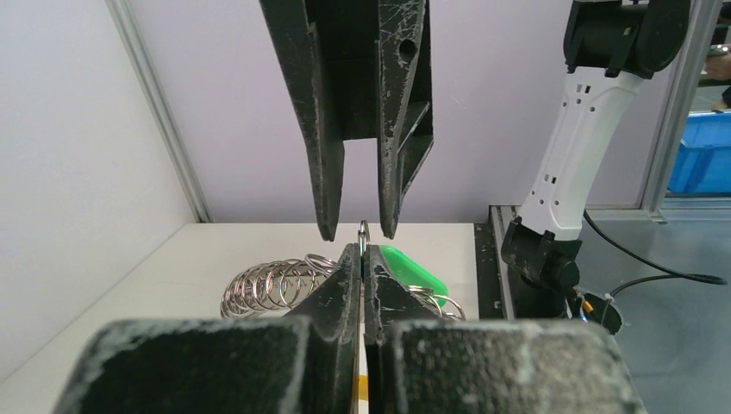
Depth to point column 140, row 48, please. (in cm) about 77.9 cm
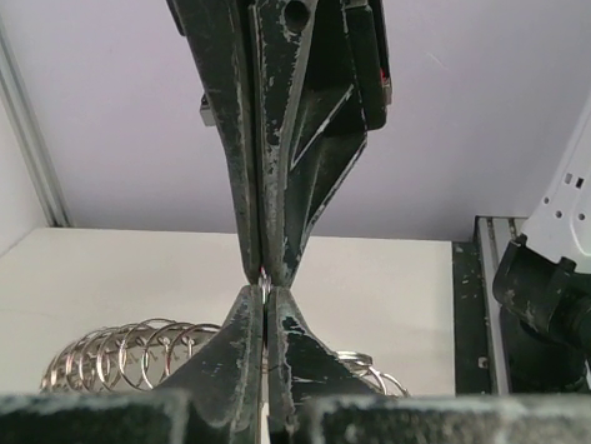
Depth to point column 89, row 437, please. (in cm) about 3.2 cm
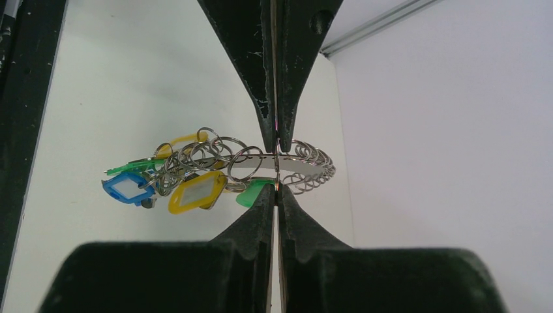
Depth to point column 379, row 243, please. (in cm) about 72.8 cm
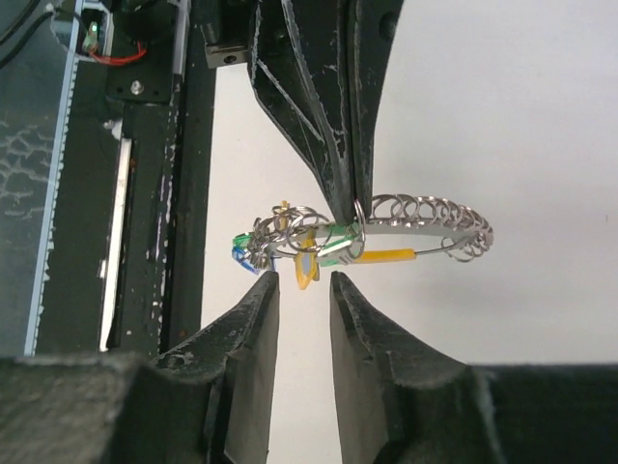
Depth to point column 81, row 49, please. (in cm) about 48.1 cm
